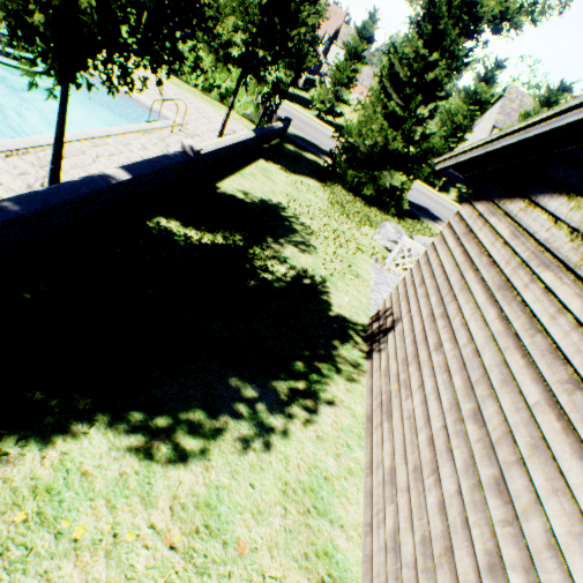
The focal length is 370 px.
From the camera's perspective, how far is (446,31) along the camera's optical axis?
14.4m

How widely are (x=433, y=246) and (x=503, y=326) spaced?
142 inches

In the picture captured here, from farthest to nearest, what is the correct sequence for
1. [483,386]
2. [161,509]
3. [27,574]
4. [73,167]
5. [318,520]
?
[73,167], [318,520], [483,386], [161,509], [27,574]

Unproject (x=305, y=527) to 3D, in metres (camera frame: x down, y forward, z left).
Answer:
(2.73, 4.08, -0.16)

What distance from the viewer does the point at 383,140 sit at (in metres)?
16.8

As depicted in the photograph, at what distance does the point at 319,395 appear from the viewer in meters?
5.98

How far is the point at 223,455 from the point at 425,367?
298 centimetres

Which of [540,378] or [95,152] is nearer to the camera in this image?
[540,378]

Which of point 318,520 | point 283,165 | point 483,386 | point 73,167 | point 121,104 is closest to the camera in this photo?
point 483,386

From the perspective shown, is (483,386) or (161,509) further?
(483,386)

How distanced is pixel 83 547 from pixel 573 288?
4988mm

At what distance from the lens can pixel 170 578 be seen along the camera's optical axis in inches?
121

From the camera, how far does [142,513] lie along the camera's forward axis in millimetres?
3392

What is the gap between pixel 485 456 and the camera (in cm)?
334

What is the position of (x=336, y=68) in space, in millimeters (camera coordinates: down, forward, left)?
(-19550, 34551, -3912)

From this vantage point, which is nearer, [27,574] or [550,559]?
[550,559]

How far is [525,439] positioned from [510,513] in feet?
1.98

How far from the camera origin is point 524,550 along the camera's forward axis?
2.55 metres

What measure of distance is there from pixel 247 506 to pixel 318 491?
3.37 ft

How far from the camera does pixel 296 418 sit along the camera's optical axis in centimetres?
533

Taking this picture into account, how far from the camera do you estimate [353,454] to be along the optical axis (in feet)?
17.5

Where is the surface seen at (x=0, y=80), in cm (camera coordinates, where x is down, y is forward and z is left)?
(-718, 1287, 999)

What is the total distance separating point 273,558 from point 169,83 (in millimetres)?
20296
